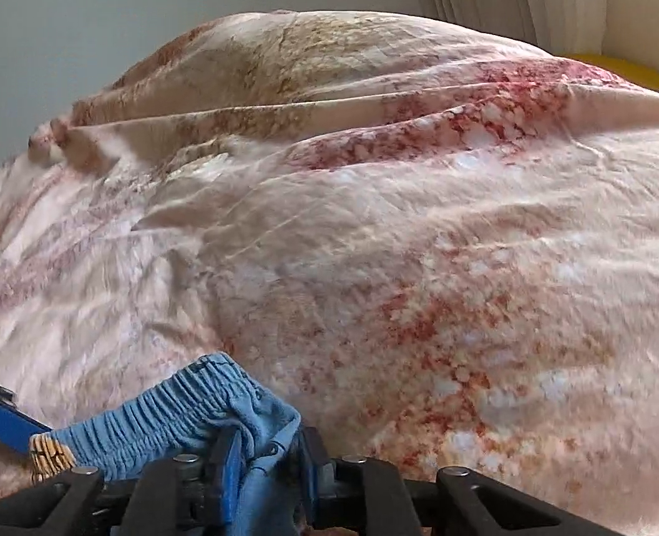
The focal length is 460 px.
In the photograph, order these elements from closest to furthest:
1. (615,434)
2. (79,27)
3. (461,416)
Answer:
1. (615,434)
2. (461,416)
3. (79,27)

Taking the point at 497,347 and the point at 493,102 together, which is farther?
the point at 493,102

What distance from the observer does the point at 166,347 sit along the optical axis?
209 millimetres

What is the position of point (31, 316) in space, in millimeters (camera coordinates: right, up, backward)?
(-208, -29, -280)

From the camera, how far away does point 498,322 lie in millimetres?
136

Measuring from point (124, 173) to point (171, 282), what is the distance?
223 millimetres

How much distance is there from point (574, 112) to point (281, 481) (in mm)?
201

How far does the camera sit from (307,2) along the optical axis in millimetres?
1687

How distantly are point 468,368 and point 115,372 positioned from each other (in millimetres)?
168

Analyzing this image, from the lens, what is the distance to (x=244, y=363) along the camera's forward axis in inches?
7.00

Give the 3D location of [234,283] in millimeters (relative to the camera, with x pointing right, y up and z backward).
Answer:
(-44, -7, -214)

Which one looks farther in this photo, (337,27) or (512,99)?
(337,27)

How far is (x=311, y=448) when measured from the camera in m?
0.11

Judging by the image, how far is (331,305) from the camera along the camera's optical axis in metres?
0.17

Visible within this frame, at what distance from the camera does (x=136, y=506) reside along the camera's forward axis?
0.219 feet

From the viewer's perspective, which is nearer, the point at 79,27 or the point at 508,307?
the point at 508,307

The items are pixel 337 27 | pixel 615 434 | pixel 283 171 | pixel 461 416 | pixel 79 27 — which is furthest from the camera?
pixel 79 27

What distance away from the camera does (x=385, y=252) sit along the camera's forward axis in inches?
6.94

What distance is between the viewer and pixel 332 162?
240mm

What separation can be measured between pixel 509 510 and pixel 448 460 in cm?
4.3

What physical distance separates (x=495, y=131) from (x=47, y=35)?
1653 millimetres

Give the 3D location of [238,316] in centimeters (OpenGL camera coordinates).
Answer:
(-3.9, -2.1, -19.8)

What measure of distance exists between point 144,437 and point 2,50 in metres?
1.70
